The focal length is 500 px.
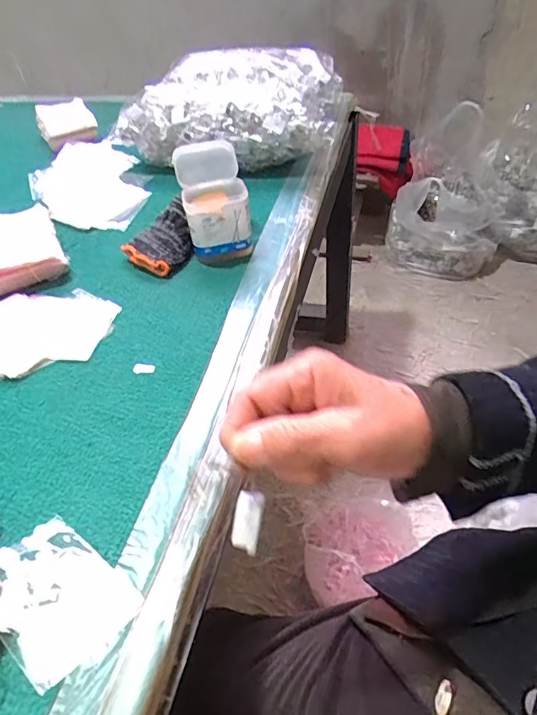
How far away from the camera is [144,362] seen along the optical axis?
427mm

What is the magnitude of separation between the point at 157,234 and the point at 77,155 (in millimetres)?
327

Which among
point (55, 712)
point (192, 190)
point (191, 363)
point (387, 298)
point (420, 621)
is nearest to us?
point (55, 712)

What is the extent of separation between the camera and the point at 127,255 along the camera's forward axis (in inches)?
20.96

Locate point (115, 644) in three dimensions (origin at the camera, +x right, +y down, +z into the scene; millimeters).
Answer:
(-85, 159, 275)

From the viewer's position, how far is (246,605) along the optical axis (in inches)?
32.78

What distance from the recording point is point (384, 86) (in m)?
1.539

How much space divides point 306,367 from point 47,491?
8.31 inches

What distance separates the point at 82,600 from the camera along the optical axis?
28.8 cm

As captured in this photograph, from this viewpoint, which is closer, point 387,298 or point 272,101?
point 272,101

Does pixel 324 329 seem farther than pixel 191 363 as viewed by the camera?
Yes

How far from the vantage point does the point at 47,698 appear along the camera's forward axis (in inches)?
10.15

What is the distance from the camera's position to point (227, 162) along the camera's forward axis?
20.48 inches

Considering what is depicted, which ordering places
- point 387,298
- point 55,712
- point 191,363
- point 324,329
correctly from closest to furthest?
point 55,712
point 191,363
point 324,329
point 387,298

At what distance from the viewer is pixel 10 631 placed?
0.883 ft

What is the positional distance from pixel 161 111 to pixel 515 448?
0.605m

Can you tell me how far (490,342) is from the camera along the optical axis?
125.1 centimetres

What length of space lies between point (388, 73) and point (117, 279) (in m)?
1.318

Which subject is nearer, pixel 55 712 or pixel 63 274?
pixel 55 712

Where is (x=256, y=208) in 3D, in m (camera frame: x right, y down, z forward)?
(-0.014, -0.180, 0.602)

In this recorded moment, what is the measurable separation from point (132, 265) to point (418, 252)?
108.5 centimetres

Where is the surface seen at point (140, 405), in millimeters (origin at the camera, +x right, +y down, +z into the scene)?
(-102, 38, 395)

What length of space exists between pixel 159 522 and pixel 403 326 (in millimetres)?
1080
